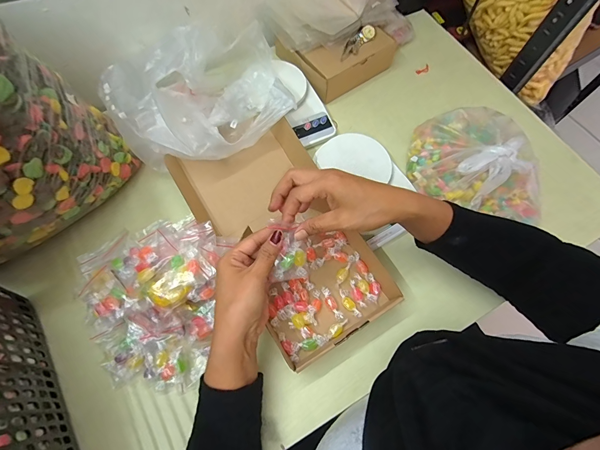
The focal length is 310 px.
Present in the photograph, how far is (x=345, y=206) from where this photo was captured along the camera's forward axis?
0.32 metres

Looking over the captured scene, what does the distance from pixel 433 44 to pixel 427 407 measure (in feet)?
2.06

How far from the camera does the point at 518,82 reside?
59.9 centimetres

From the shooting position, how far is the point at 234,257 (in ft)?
1.11

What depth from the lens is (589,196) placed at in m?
0.48

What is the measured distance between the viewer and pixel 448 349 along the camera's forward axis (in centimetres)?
30.3

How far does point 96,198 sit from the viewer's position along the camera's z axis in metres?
0.43

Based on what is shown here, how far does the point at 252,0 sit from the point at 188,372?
0.59 metres

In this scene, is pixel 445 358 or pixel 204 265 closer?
pixel 445 358

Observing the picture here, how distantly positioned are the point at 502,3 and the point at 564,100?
0.91 metres

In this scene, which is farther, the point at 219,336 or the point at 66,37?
the point at 66,37

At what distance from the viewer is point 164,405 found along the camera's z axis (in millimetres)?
384

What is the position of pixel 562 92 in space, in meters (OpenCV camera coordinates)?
(0.984, -0.496, 1.160)

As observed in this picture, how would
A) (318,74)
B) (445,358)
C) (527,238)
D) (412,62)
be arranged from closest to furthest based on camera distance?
(445,358) < (527,238) < (318,74) < (412,62)

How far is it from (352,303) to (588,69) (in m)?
1.37

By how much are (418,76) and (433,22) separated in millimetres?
149

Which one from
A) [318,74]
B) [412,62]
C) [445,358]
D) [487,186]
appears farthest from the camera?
[412,62]

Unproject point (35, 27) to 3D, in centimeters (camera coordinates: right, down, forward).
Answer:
(-35.3, -26.3, 41.3)

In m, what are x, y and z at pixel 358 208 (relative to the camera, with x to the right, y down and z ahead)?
(0.059, -0.016, 0.315)

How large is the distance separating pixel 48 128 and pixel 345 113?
0.42 meters

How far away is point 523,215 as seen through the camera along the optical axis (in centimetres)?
44.3

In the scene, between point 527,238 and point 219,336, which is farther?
point 527,238

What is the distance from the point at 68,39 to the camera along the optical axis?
17.38 inches
